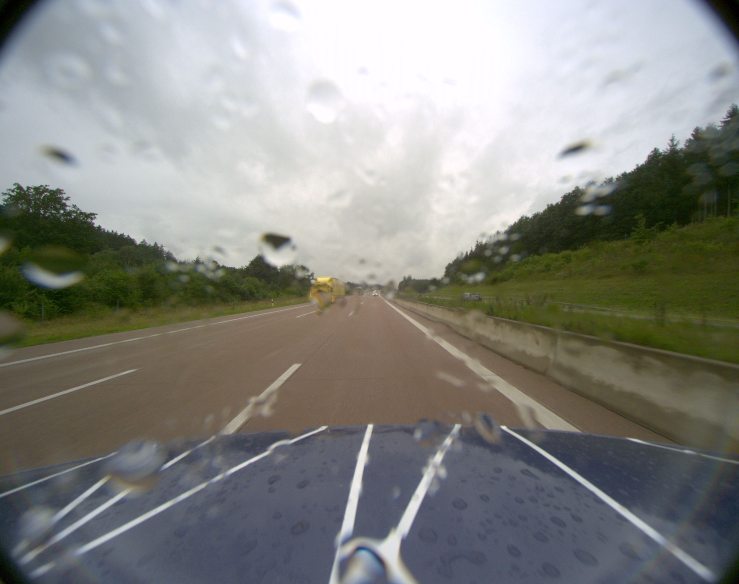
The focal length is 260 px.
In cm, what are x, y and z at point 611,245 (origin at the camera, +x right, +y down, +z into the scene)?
(4123, -846, 4450)

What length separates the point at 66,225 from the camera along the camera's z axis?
4652 cm

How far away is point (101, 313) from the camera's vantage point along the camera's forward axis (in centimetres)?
2188

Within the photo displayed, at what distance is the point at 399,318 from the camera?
51.0 feet

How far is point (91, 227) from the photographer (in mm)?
48931

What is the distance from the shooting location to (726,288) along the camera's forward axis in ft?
69.8

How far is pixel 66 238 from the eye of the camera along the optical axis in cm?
4438

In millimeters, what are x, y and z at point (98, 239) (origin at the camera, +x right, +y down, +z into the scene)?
(-52484, -10692, 49980)

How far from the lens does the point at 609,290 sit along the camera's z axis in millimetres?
31680

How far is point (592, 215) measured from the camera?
57.6 metres

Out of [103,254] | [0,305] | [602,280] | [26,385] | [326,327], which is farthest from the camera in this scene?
[103,254]

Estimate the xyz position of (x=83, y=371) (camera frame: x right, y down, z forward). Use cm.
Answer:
(-682, 182, 617)

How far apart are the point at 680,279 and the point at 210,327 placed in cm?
4199

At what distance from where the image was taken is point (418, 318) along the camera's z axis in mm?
15424

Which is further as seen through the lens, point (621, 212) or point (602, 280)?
point (621, 212)

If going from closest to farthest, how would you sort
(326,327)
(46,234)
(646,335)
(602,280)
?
(646,335) → (326,327) → (602,280) → (46,234)

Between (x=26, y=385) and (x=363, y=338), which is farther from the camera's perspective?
(x=363, y=338)

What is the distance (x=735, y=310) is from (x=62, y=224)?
85372 millimetres

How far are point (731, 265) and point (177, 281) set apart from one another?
64.6 meters

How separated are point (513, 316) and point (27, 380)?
11436mm

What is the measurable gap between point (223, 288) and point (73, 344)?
35035 mm

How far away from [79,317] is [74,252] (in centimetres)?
3851

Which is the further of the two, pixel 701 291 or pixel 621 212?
pixel 621 212
